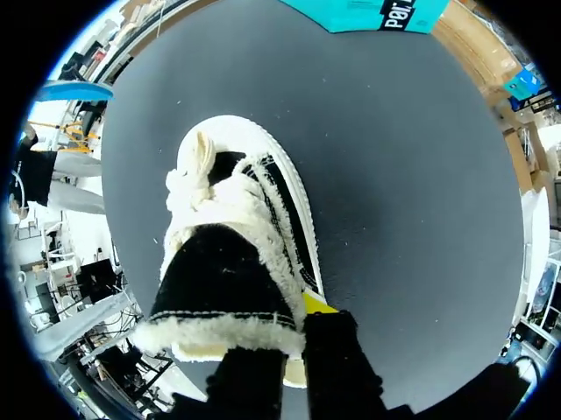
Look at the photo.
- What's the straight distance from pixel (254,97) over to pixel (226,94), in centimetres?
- 3.7 cm
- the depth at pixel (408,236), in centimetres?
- 15.6 cm
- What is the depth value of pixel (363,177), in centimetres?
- 15.7 cm
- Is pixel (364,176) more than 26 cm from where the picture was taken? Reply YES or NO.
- NO
